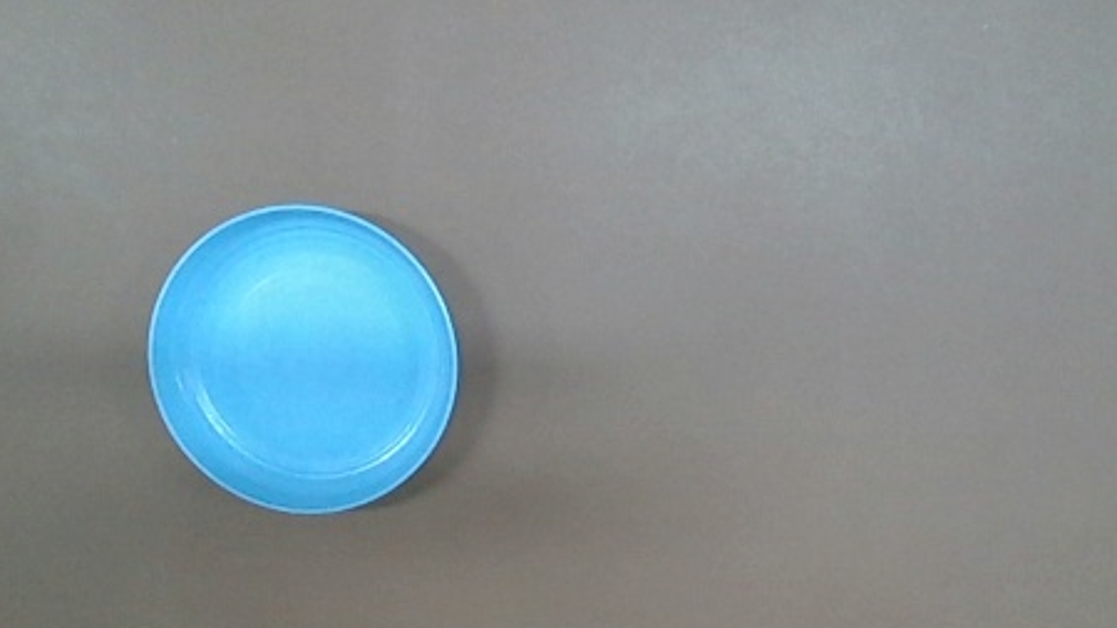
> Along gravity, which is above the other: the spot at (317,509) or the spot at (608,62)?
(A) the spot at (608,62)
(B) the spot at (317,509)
B
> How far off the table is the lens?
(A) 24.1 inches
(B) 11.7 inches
A
